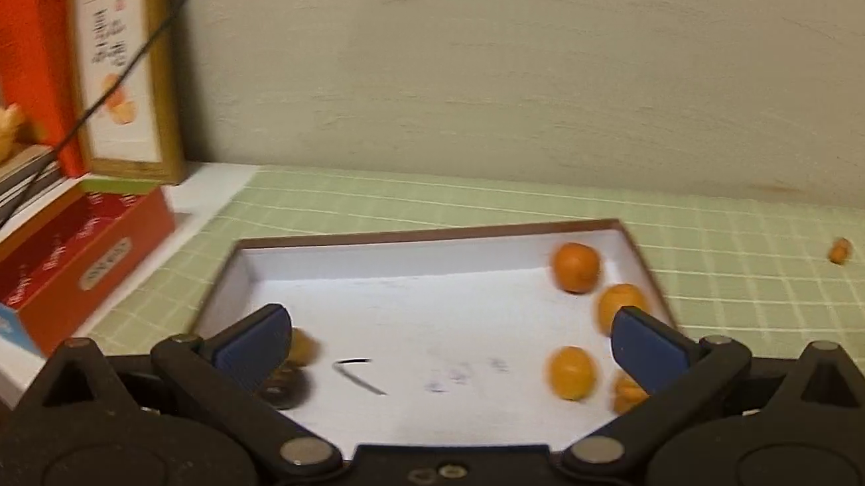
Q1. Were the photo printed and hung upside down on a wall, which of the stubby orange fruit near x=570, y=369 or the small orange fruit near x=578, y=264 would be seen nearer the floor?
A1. the small orange fruit

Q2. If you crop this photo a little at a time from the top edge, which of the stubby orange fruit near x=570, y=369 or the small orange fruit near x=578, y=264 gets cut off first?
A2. the small orange fruit

